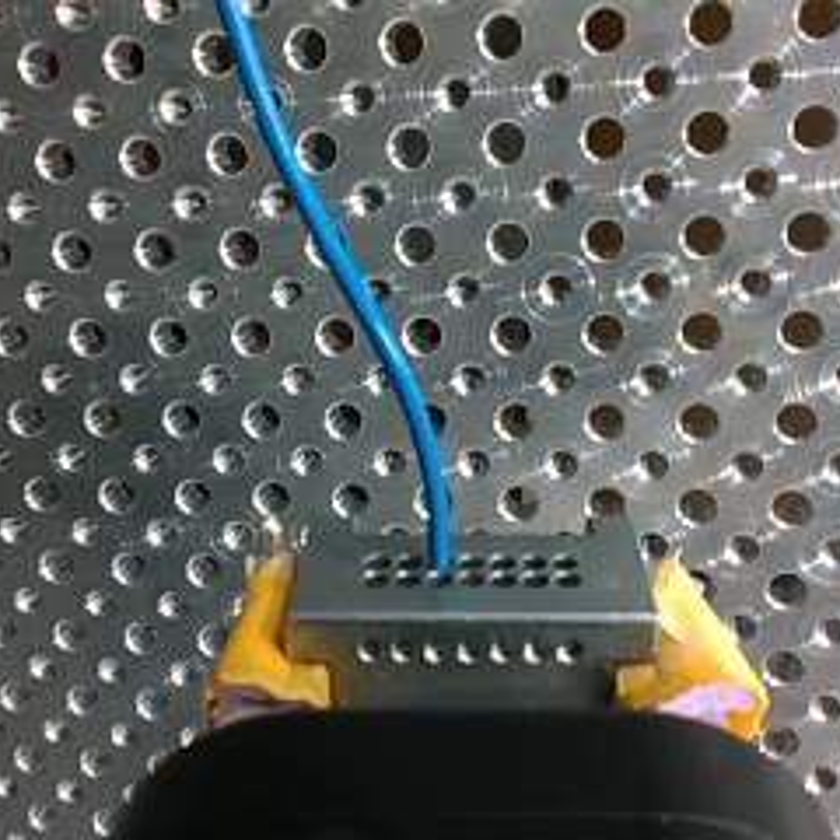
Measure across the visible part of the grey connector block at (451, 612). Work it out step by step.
Real size ≈ 4.2 cm
Opposite edges: (292, 612), (656, 612)
Size in pixels = 656 - 292 = 364 px
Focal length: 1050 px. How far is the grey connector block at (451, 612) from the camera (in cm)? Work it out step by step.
Distance from the camera = focal length · real size / size in pixels = 1050 · 4.2 / 364 = 12.1 cm
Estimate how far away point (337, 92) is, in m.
0.22
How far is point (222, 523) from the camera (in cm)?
25.9
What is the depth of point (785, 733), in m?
0.26
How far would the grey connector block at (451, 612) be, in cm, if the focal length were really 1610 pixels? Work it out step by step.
Distance from the camera = focal length · real size / size in pixels = 1610 · 4.2 / 364 = 18.6 cm
